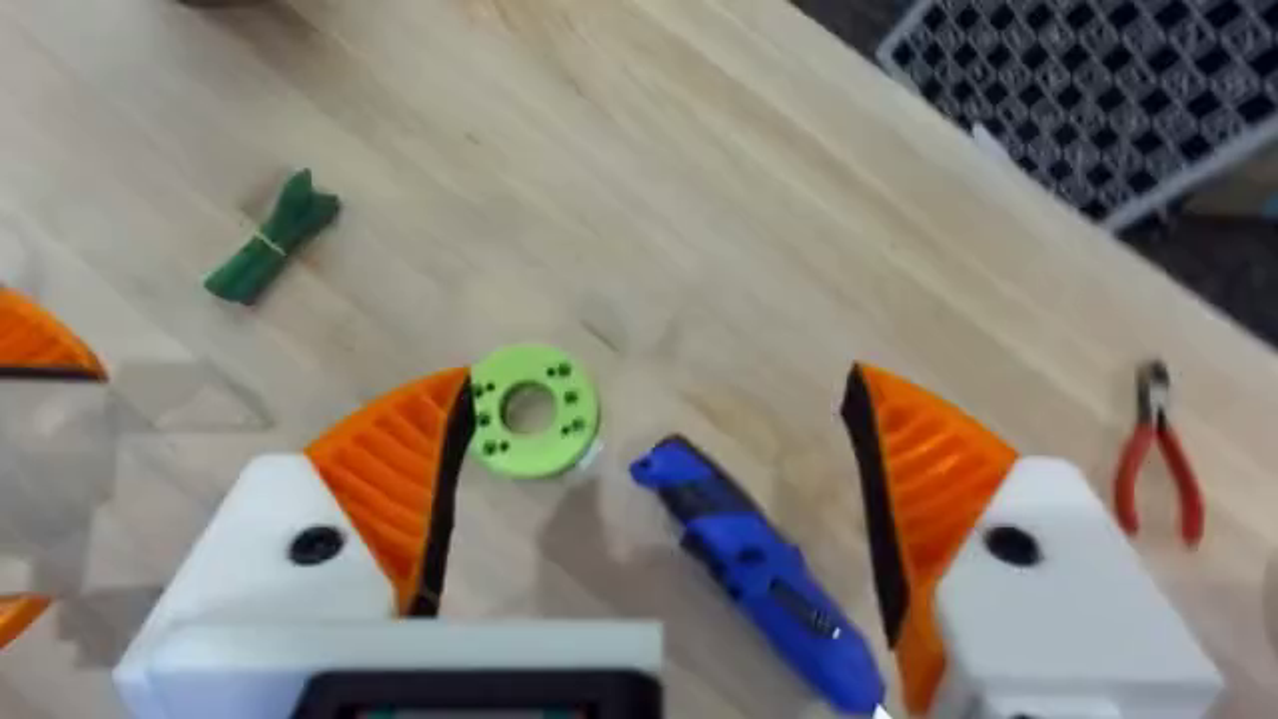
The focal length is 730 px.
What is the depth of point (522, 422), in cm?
48.3
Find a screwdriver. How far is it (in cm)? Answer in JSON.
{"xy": [755, 570], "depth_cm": 43.8}
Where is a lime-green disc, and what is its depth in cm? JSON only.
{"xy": [532, 408], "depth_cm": 48.6}
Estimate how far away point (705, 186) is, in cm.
54.3
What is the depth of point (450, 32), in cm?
55.8
